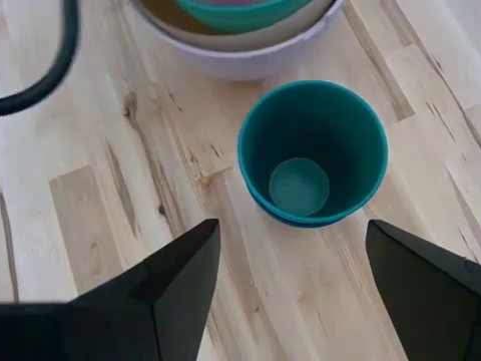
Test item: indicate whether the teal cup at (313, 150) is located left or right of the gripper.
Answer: From what I can see, right.
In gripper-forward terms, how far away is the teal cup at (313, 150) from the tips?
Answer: 6.6 inches from the fingertips.
